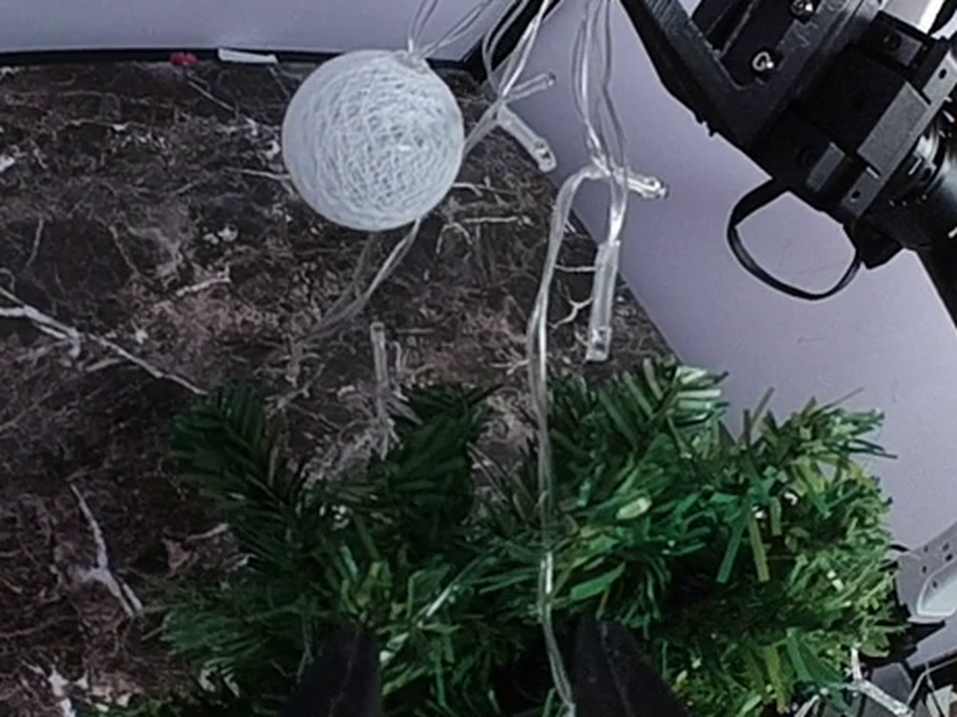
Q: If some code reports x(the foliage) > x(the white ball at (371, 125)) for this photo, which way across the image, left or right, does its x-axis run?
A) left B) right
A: B
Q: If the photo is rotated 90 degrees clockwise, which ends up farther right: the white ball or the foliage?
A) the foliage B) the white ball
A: B
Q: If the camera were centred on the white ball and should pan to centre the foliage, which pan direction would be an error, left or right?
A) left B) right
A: A
